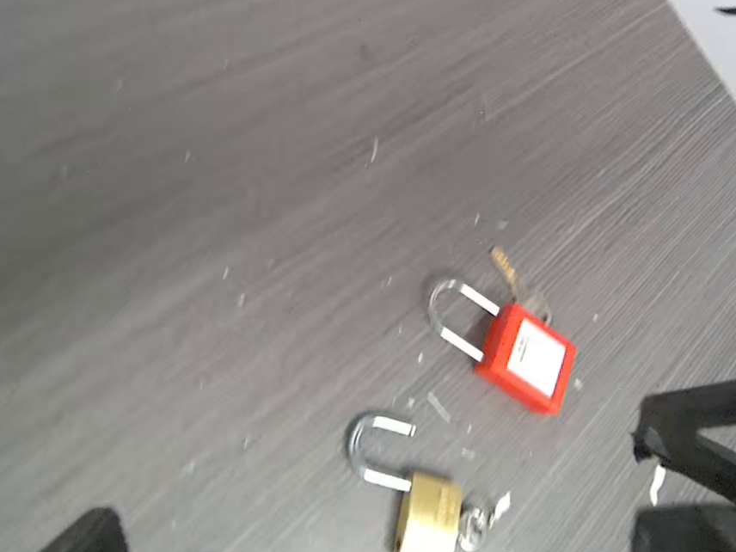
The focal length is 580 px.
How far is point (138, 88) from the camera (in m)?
0.288
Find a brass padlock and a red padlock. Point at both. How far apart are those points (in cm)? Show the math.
Brass padlock: pixel (432, 526), depth ~ 27.0 cm
Red padlock: pixel (524, 361), depth ~ 30.6 cm
Gap across the image ~ 8.2 cm
Depth gap = 30.6 - 27.0 = 3.6 cm
Total distance = sqrt(gap across the image**2 + depth gap**2) = sqrt(8.2**2 + 3.6**2) = 9.0 cm
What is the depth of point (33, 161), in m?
0.259
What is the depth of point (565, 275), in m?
0.362
